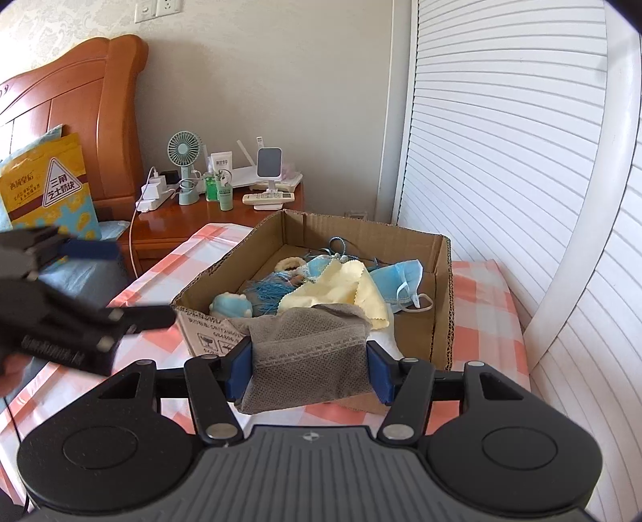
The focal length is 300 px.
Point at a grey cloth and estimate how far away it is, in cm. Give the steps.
Location: (308, 354)
Endpoints: (295, 308), (310, 403)
Size in the image = sqrt((310 - 295)**2 + (403 - 308)**2) = 96 px
Physical size ~ 4.4 cm
Depth = focal length * physical size / size in the image = 300 * 4.4 / 96 = 13.8 cm
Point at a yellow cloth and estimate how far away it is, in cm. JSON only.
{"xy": [348, 283], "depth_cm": 34.7}
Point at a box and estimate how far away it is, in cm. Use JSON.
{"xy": [286, 234], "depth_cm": 47.1}
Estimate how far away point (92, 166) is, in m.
0.701
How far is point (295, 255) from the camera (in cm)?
45.5
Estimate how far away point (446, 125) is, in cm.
60.9
